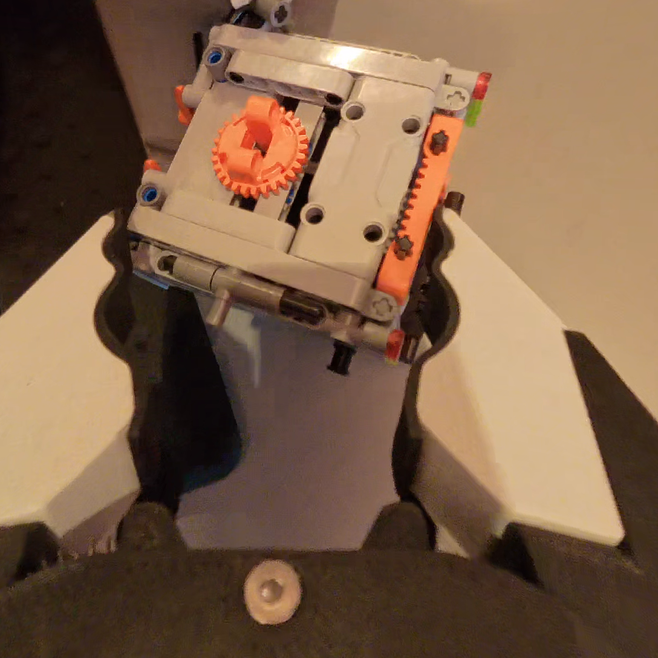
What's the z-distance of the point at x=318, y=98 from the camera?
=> It's roughly 0.136 m from the lens.
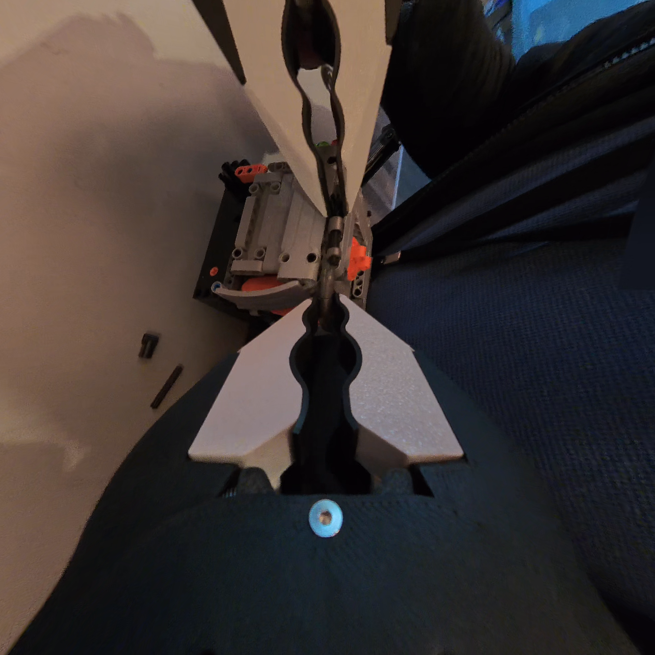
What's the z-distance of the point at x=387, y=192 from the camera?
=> It's roughly 2.267 m from the lens.
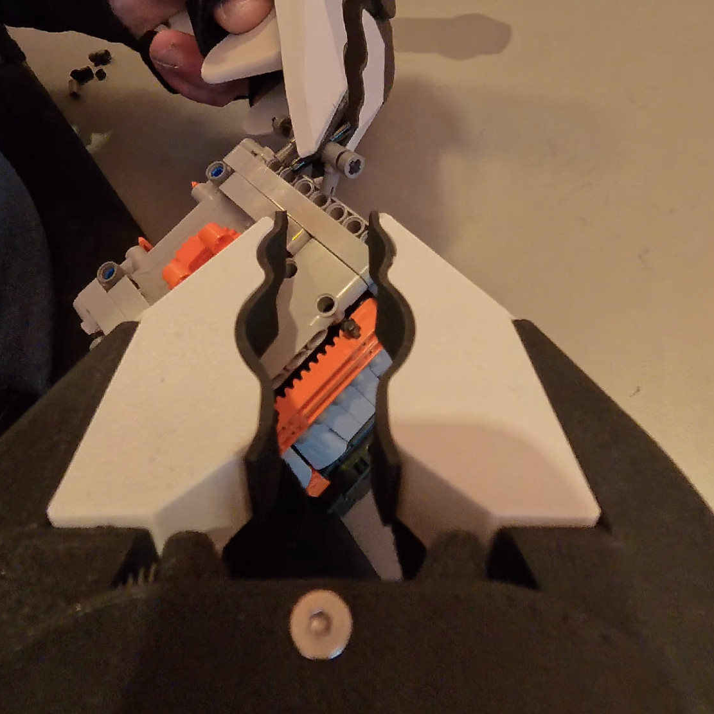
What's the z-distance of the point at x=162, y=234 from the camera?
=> It's roughly 0.302 m from the lens.
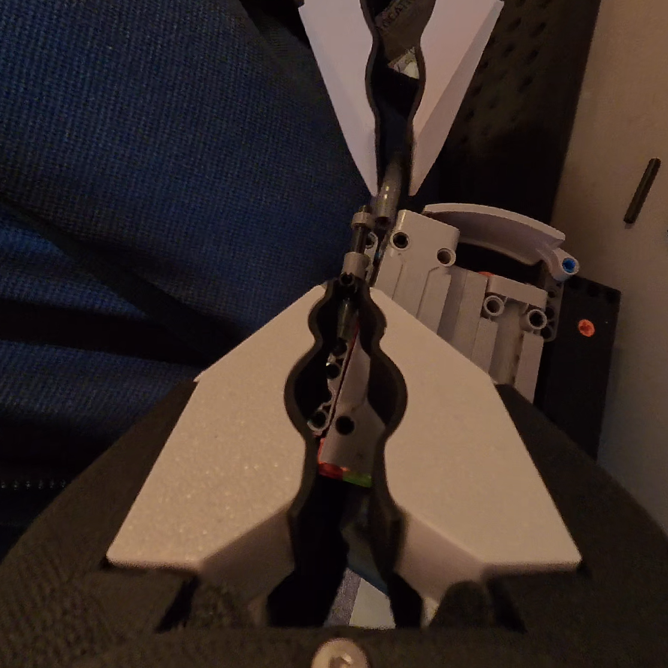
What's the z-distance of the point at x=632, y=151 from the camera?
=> It's roughly 0.236 m from the lens.
